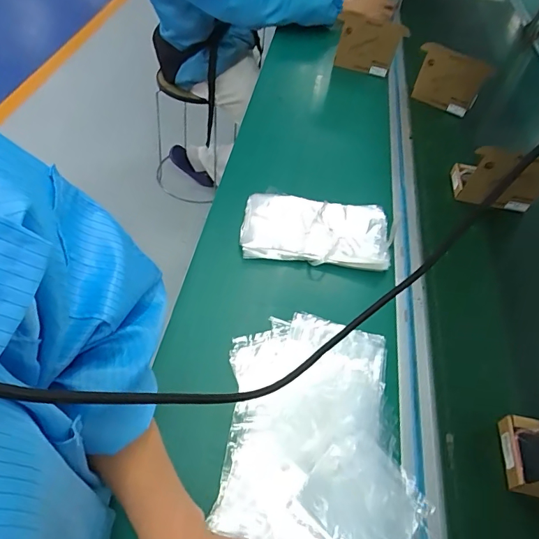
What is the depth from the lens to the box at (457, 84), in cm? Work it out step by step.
Edge pixels: (420, 47), (491, 75)
True span parallel to the image plane ≈ 16.4 cm
Apparent span = sqrt((491 - 420)^2 + (75 - 47)^2) = 76 px
Focal length ≈ 440 px
Depth = focal length * true span / apparent span = 440 * 16.4 / 76 = 94.9 cm
